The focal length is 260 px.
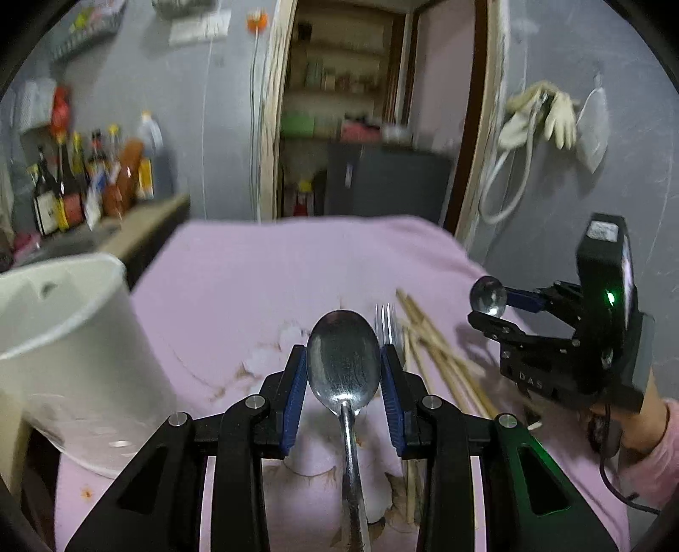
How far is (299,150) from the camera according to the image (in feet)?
5.76

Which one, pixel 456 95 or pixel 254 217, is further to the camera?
pixel 456 95

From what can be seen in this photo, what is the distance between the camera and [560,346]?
13.6 cm

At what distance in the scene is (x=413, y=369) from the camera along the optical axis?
8.22 inches

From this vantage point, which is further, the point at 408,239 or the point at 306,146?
the point at 306,146

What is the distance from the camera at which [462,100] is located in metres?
0.93

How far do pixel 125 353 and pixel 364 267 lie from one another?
291 millimetres

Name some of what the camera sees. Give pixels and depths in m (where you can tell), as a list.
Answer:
- white container (72, 340)
- oval spoon (343, 365): 0.109 m

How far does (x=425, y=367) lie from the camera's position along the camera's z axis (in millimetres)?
211

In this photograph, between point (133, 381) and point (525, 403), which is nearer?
point (133, 381)

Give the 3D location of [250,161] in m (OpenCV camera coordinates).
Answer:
(-0.245, -0.336, 0.614)

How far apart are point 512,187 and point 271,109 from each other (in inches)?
32.54

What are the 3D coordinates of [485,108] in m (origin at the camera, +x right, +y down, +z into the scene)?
(0.506, -0.623, 0.650)

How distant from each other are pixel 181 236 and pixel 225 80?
0.46m

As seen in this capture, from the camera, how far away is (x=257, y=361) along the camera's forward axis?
0.643 ft

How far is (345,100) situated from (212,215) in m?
1.57

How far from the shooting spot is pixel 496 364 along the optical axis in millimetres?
212

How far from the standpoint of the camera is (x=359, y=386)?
10.6 centimetres
